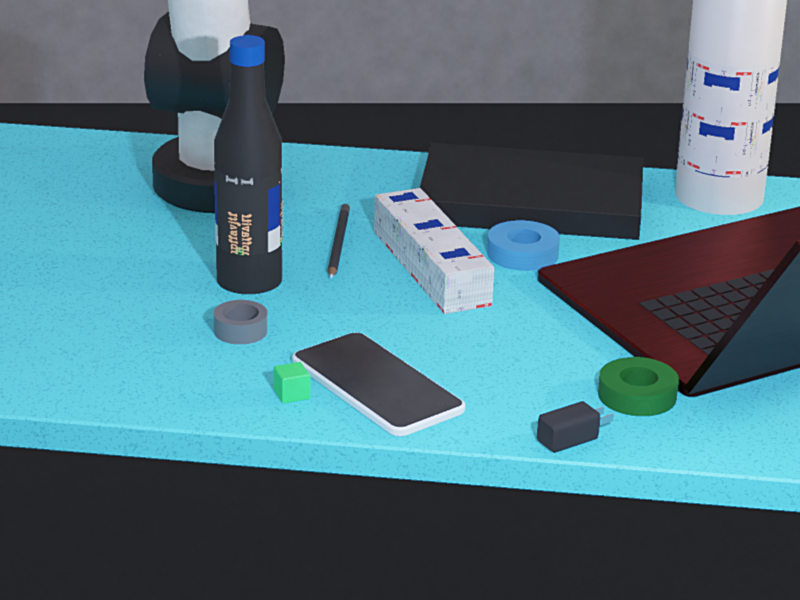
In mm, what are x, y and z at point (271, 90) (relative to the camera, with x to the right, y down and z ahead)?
(-125, -203, 2049)

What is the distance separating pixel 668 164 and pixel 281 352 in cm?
277.2

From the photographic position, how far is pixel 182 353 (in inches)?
71.10

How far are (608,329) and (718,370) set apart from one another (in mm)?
141

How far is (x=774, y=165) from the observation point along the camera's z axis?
4490 mm

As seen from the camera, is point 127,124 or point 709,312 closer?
point 709,312

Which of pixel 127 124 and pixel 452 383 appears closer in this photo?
pixel 452 383

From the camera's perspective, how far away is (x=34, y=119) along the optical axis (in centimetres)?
461.0

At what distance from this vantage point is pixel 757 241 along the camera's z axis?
1.997 meters

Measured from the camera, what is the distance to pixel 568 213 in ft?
6.610

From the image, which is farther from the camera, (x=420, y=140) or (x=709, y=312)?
(x=420, y=140)

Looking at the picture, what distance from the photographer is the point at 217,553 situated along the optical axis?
318.2 cm

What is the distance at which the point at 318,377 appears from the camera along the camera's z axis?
1764 mm

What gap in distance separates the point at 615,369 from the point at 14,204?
646 millimetres

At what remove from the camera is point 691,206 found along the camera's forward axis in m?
2.086

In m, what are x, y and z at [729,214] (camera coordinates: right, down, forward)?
(0.323, -0.084, 2.075)

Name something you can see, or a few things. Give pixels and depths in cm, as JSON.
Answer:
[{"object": "phone", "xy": [379, 384], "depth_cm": 175.1}]

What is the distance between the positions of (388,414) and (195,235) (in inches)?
15.03
